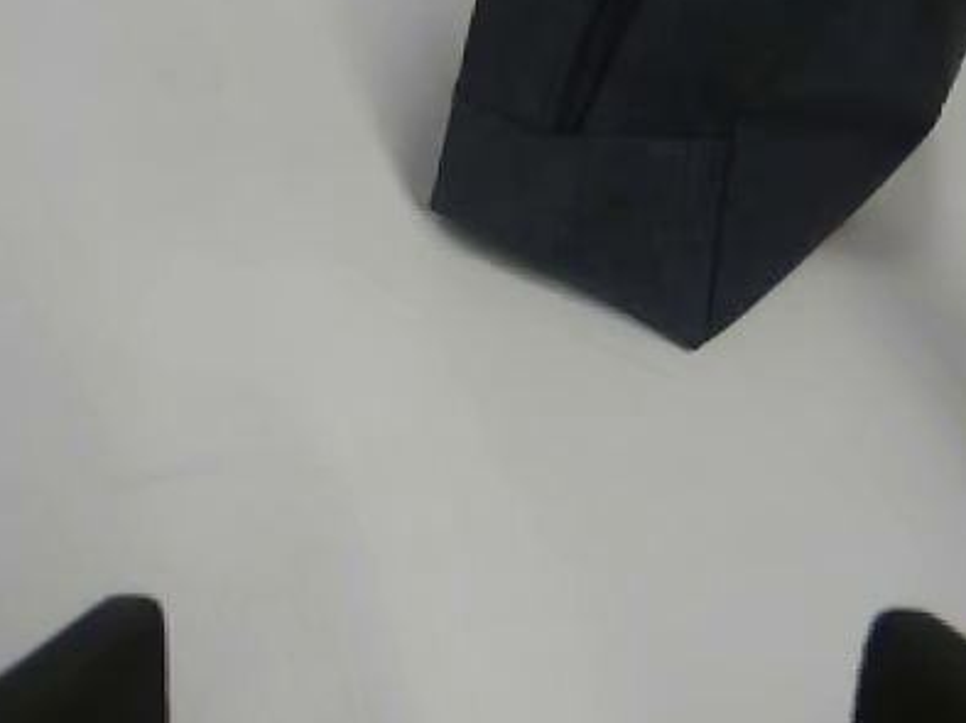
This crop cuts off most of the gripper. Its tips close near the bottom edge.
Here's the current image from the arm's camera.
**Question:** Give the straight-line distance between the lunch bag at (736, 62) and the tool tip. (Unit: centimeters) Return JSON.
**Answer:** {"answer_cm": 24.3}

